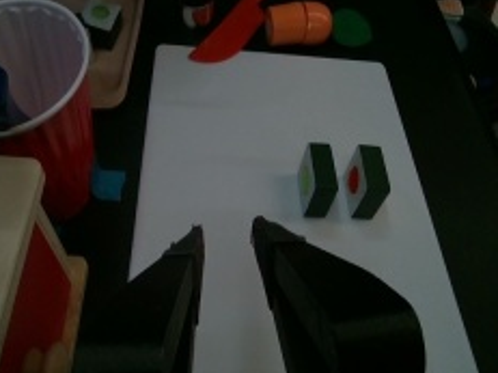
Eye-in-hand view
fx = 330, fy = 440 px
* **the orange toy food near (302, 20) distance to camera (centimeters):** 35
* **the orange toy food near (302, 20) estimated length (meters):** 0.07
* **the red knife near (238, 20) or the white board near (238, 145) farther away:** red knife
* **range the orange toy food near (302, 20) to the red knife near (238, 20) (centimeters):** 7
